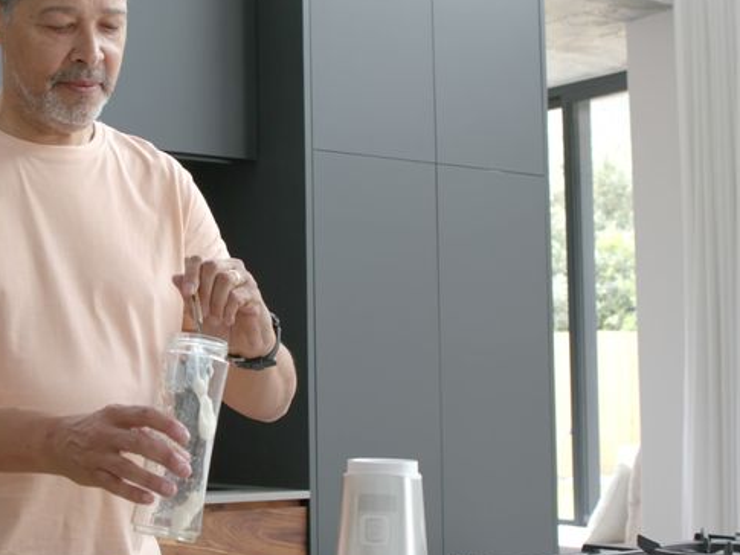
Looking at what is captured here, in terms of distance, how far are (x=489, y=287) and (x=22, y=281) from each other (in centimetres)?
245

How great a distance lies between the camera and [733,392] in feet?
16.3

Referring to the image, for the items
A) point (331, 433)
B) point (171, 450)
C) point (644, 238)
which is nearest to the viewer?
point (171, 450)

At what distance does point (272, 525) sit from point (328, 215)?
32.0 inches

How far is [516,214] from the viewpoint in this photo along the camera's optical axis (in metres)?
4.26

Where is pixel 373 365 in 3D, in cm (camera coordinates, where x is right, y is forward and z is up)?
(1, 379, -23)

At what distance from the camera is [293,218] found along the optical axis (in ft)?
12.1

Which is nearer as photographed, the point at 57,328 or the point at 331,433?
the point at 57,328

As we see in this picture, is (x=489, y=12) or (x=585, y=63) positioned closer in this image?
(x=489, y=12)

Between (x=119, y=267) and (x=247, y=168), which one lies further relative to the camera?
(x=247, y=168)

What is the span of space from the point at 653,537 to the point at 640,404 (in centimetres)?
50

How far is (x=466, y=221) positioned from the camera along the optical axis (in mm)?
4101

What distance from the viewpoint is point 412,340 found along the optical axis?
3899mm

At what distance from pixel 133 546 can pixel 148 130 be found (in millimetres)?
1891

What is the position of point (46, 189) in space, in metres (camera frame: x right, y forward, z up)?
(-0.43, 1.88, 0.12)

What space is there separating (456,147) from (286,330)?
2.62 ft

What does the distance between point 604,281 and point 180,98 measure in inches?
108

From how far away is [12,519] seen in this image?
1.75 metres

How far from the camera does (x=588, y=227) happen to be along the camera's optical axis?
5954 mm

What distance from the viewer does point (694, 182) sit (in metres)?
5.08

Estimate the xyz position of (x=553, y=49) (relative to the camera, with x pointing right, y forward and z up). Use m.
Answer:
(0.71, 5.73, 0.89)

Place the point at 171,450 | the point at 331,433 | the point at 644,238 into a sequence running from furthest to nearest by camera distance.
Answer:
the point at 644,238 > the point at 331,433 > the point at 171,450

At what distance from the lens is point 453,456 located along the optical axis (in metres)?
3.98
